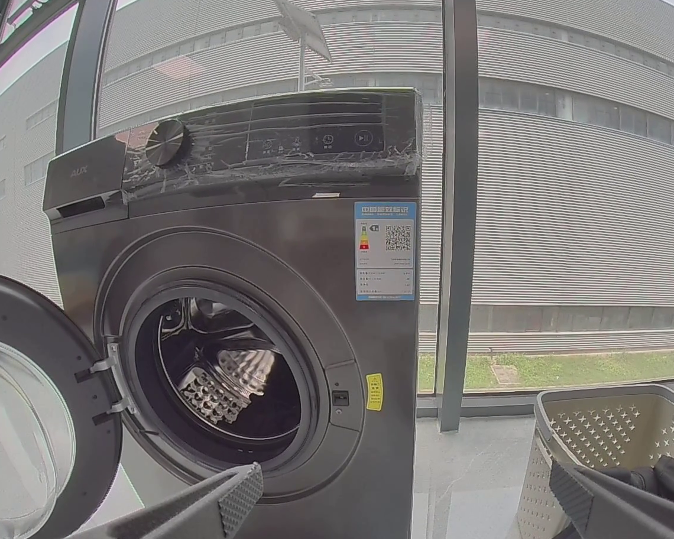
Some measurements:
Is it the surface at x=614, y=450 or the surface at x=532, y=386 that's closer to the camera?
the surface at x=614, y=450
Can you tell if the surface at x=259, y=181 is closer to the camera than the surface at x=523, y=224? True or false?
true
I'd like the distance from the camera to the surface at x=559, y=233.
about 33.7 inches
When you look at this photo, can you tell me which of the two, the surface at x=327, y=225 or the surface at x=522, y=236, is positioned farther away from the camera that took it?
the surface at x=522, y=236
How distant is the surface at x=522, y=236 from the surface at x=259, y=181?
about 34.2 inches
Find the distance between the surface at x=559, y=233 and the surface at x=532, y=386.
about 23.2 inches
